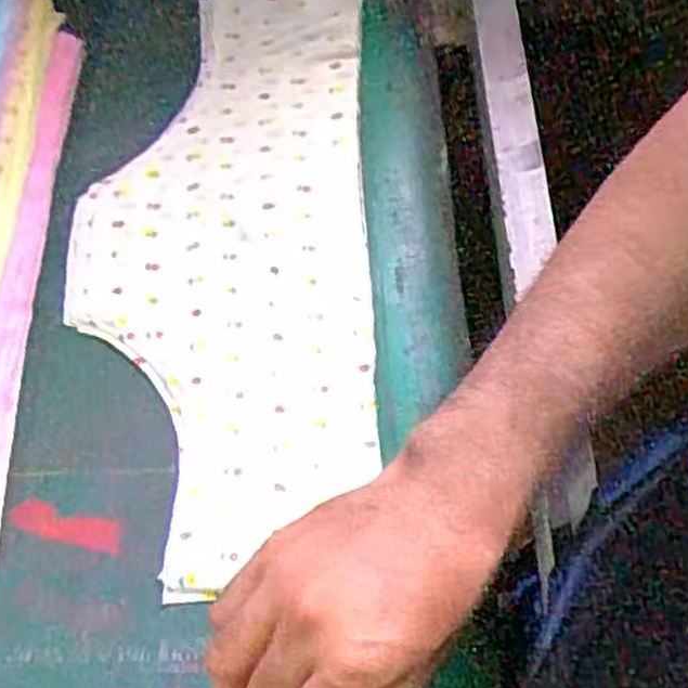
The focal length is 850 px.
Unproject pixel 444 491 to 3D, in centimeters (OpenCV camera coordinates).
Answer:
(4.2, 6.2, 35.9)

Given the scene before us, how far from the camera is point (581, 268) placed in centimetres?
38.7

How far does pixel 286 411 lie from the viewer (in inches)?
20.12

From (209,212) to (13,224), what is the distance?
0.427 feet

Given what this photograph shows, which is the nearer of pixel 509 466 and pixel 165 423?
pixel 509 466

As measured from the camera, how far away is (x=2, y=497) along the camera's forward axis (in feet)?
1.656

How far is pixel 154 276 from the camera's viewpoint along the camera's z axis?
0.569m

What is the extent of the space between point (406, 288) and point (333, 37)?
8.99 inches

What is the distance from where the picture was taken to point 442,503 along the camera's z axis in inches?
14.02

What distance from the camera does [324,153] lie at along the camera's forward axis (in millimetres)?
609

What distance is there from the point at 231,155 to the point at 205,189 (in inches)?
1.40

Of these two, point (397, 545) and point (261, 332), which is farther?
point (261, 332)

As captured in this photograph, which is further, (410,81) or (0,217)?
(410,81)

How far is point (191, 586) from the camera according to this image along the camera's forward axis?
1.533ft

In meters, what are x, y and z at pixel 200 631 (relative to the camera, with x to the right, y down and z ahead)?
(-0.078, 0.156, 0.457)

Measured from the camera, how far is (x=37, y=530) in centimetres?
49.9

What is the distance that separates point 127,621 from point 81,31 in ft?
1.550

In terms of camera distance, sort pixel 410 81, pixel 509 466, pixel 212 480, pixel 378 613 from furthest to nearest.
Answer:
pixel 410 81, pixel 212 480, pixel 509 466, pixel 378 613

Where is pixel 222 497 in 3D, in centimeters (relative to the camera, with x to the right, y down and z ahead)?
(-7.0, 8.8, 48.6)

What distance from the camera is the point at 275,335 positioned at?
538 mm

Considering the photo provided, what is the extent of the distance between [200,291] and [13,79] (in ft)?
0.677

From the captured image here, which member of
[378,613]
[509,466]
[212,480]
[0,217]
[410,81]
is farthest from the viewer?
[410,81]

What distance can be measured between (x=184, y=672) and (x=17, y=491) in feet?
0.517
